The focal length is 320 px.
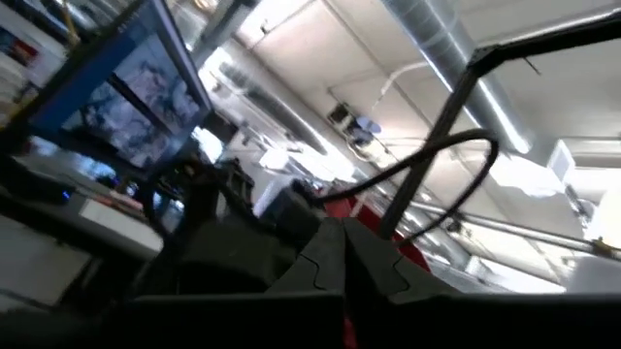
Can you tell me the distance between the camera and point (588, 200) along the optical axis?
9.929 feet

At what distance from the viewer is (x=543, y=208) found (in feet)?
11.560

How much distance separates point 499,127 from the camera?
246.1 cm

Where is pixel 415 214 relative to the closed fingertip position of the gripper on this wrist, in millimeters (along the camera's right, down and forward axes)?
(1552, 549, 4660)

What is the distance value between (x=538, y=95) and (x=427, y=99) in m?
1.009

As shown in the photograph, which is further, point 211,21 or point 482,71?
point 211,21

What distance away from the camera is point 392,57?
10.039 feet

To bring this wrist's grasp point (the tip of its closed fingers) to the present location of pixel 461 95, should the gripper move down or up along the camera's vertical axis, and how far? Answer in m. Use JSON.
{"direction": "up", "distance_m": 0.220}

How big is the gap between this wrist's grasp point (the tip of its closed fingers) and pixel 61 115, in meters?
0.841

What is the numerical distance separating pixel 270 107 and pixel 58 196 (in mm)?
4132

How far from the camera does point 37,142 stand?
0.708m

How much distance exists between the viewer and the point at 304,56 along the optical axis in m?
3.846

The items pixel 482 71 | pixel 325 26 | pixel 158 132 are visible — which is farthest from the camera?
pixel 325 26

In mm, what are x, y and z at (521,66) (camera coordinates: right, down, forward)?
(1577, -841, 2349)

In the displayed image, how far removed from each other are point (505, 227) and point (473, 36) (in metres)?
1.895

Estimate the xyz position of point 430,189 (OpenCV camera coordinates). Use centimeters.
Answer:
(175.4, 18.1, 469.0)

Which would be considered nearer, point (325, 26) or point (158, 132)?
point (158, 132)

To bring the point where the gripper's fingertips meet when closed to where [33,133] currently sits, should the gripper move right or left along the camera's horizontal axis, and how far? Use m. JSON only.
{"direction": "left", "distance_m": 0.608}

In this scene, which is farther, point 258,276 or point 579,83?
point 579,83

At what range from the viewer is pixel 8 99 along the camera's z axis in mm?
1634

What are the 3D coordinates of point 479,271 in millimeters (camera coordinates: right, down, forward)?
(2683, 1522, 5012)

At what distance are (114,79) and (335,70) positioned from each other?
3235 millimetres

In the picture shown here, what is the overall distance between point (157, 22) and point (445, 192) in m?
4.431

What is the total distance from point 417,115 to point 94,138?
3.322 m

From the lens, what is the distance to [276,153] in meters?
5.341

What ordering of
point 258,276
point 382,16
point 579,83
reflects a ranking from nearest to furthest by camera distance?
1. point 258,276
2. point 579,83
3. point 382,16

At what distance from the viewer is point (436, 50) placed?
209.4 centimetres
